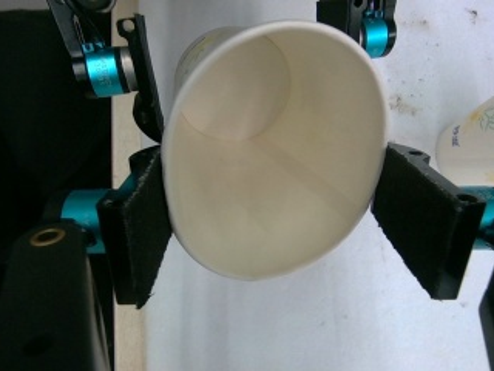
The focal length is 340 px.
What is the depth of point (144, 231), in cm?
7.9
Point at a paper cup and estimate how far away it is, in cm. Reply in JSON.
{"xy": [272, 155], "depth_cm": 15.0}
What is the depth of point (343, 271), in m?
0.200
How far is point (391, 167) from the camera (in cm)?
9.7
